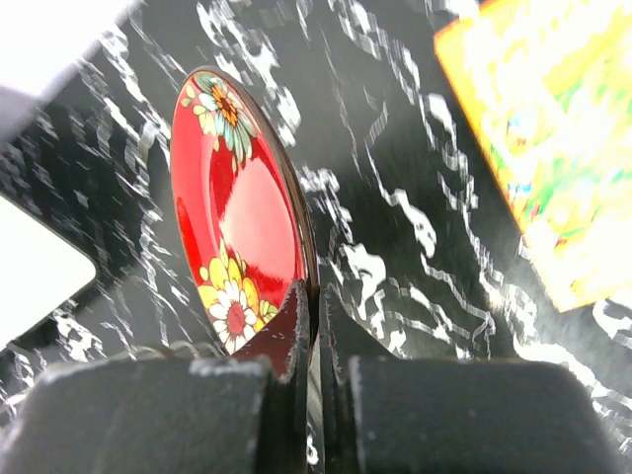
[request] At what distance from the camera does the point at (575, 346) appear?
A. 0.15 m
B. 0.09 m
C. 0.26 m
[reply] C. 0.26 m
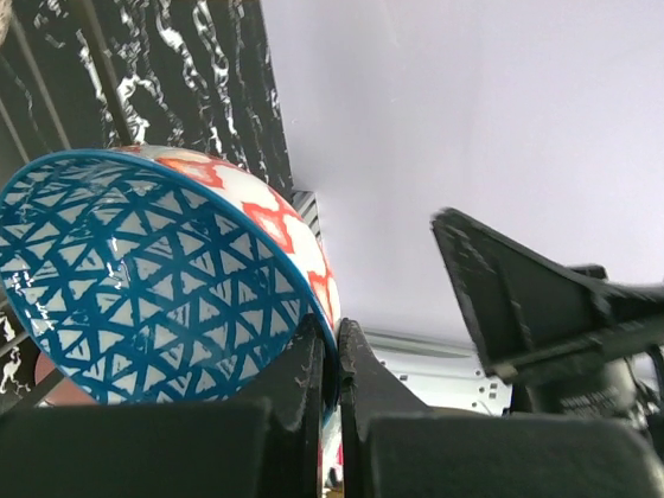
[request] At what distance from the camera does the point at (99, 199) appear?
A. 0.15 m
B. 0.07 m
C. 0.10 m
[reply] A. 0.15 m
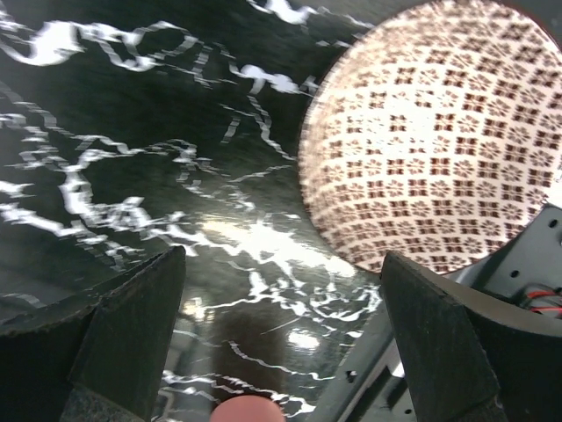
[request] At what distance from the camera does the point at (443, 312) appear?
A. 0.09 m
B. 0.16 m
[reply] A. 0.09 m
